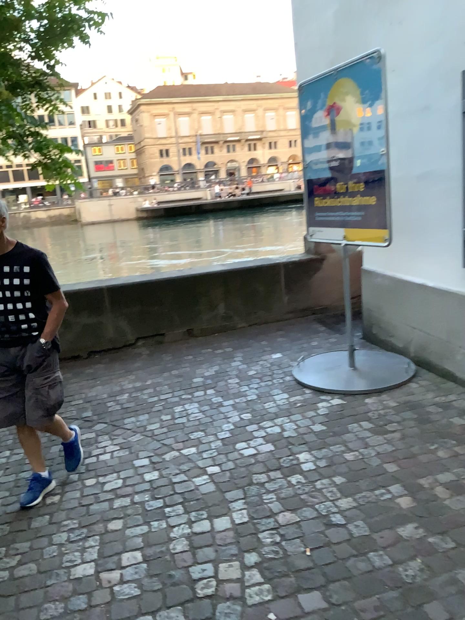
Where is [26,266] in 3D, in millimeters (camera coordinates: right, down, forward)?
(-1019, -183, 2574)

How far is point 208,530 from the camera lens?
2.33 metres

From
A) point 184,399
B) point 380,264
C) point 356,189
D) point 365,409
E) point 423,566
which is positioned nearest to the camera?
point 423,566

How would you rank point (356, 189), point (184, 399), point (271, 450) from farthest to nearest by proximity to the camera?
point (184, 399) > point (356, 189) > point (271, 450)

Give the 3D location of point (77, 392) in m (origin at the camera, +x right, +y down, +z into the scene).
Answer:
(-1.31, 0.76, 4.41)

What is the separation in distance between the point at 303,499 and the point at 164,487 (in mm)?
746

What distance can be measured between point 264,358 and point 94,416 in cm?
160

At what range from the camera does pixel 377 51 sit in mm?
3457

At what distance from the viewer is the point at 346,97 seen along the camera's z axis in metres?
3.64

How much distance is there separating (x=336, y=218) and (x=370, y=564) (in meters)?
2.61

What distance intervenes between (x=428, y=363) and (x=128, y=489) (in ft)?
8.00

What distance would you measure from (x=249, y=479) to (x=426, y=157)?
255 centimetres

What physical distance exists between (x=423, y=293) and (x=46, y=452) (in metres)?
2.91

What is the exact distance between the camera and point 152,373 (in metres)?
4.67

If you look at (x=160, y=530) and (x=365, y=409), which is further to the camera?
(x=365, y=409)

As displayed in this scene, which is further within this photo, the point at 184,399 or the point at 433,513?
the point at 184,399

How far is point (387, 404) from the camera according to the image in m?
3.45

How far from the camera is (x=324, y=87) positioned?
154 inches

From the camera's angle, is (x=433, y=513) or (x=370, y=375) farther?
(x=370, y=375)

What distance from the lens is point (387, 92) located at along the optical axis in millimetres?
3984

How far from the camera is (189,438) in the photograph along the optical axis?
10.9 ft

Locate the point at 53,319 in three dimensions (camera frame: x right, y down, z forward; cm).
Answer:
(-91, 8, 265)

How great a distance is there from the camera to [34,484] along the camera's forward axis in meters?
2.78
